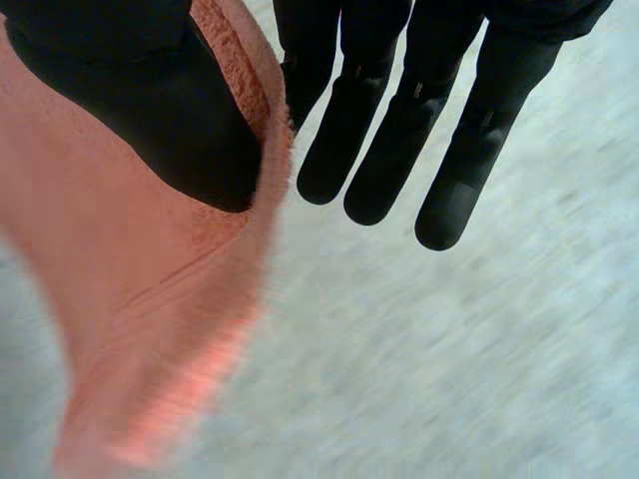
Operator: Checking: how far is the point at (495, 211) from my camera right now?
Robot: 54.1 centimeters
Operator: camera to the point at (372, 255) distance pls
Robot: 50.1 centimeters
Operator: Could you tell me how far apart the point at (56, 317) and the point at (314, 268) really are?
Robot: 28.9 centimeters
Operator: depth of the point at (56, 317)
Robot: 42.1 centimeters
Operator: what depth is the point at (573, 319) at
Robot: 54.6 centimeters
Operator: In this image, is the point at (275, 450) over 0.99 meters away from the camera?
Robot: nope
